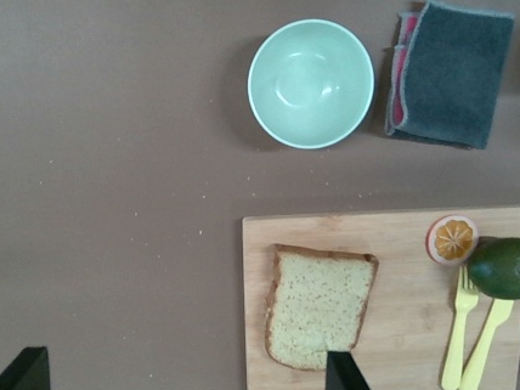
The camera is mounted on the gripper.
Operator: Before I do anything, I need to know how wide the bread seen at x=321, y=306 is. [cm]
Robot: about 10.8 centimetres
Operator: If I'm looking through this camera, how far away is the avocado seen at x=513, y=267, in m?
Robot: about 0.469 metres
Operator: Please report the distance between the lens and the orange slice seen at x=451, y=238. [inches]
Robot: about 20.4 inches
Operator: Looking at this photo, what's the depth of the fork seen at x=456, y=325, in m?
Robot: about 0.543 metres
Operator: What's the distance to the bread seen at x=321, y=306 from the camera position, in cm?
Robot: about 51.8 centimetres
